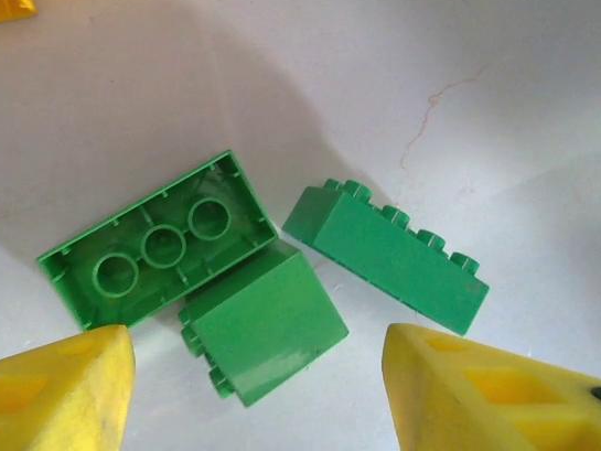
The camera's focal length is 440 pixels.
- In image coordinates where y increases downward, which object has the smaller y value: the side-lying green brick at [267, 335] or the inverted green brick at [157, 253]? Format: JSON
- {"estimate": "the inverted green brick"}
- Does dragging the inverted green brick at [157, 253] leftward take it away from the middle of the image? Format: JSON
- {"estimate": "yes"}
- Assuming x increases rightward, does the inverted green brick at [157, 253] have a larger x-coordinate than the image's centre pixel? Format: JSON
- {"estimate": "no"}
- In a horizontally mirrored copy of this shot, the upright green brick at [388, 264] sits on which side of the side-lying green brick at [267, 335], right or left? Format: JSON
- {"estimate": "left"}
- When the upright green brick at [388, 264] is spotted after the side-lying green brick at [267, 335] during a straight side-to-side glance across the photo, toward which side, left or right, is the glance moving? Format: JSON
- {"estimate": "right"}
